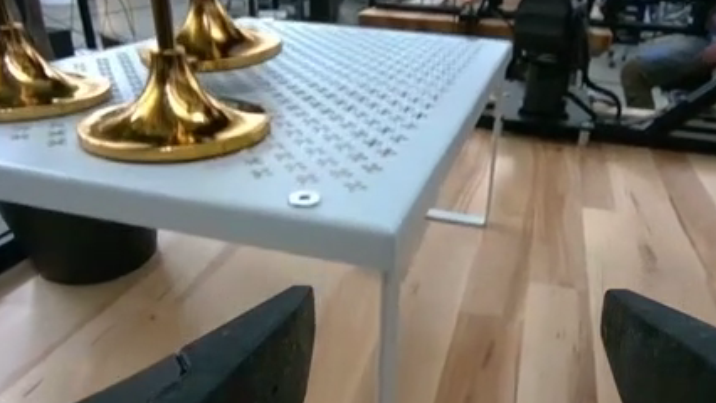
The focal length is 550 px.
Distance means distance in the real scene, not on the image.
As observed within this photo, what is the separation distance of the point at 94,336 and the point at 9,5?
0.655 feet

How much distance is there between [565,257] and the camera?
1.395 ft

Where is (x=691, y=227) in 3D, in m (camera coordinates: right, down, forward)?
(0.305, 0.023, 0.466)

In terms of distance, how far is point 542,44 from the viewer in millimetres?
643

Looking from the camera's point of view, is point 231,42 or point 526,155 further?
point 526,155

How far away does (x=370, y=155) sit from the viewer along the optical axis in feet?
0.65

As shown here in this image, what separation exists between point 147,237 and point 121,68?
0.15 m

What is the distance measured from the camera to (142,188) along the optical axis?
0.572 ft

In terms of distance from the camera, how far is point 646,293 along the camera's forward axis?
37.9cm

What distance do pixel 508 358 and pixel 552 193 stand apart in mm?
255

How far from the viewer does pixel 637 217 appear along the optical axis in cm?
48.4

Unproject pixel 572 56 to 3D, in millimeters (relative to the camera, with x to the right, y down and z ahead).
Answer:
(266, -181, 658)

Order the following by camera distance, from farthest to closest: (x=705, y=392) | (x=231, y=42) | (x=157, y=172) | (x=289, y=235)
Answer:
1. (x=231, y=42)
2. (x=157, y=172)
3. (x=289, y=235)
4. (x=705, y=392)

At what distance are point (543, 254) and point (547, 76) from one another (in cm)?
32.7

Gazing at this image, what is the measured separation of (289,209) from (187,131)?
0.194 ft

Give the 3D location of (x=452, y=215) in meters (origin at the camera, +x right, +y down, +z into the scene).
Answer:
(0.086, 0.013, 0.486)

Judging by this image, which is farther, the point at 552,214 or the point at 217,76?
the point at 552,214

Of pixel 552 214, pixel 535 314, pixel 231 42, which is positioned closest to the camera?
pixel 231 42

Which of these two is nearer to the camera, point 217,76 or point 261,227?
point 261,227

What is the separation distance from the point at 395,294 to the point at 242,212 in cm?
5.2

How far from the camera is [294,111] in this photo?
9.76 inches

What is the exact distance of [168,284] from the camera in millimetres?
403

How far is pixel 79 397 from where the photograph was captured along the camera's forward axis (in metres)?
0.31
